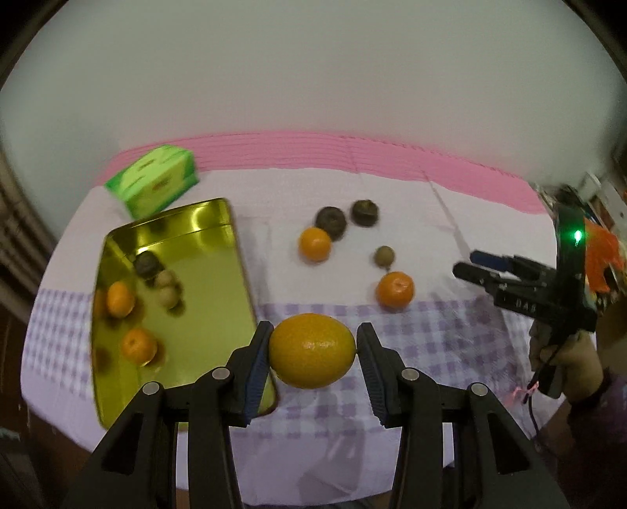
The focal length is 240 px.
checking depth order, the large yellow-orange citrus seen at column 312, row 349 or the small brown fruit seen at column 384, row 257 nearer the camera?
The large yellow-orange citrus is nearer the lens.
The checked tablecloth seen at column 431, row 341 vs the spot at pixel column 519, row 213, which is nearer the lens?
That's the checked tablecloth seen at column 431, row 341.
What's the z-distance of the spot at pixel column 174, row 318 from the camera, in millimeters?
Its depth is about 226 mm.
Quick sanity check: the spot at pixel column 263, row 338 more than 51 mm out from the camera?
Yes.
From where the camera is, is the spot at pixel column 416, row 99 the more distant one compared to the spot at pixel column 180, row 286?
Yes.
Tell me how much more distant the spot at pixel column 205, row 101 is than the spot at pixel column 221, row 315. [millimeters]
The spot at pixel column 205, row 101 is 143 mm farther back.
